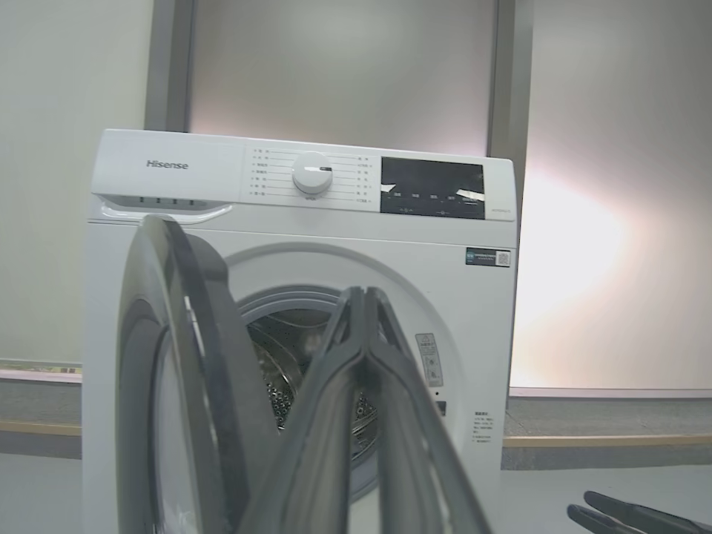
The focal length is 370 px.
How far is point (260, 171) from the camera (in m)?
0.49
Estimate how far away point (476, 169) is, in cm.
52.3
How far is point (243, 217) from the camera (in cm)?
49.3
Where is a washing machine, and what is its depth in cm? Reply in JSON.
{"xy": [317, 219], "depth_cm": 50.2}
